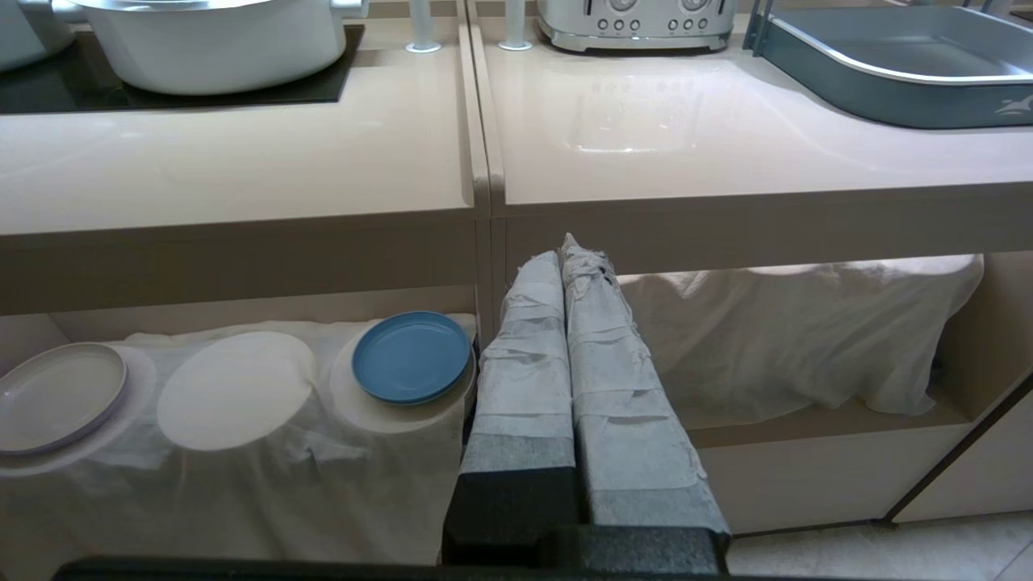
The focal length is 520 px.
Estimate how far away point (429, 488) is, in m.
0.83
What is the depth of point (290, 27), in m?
0.66
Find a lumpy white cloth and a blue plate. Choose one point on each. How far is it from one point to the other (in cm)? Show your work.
Lumpy white cloth: pixel (776, 340), depth: about 82.7 cm
Blue plate: pixel (410, 357), depth: about 87.0 cm
Offset in the image plane: about 59.3 cm
Depth offset = 87.0 - 82.7 = 4.3 cm
Total distance = sqrt(offset in the image plane^2 + depth offset^2) = sqrt(59.3^2 + 4.3^2) = 59.5 cm
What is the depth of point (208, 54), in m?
0.63
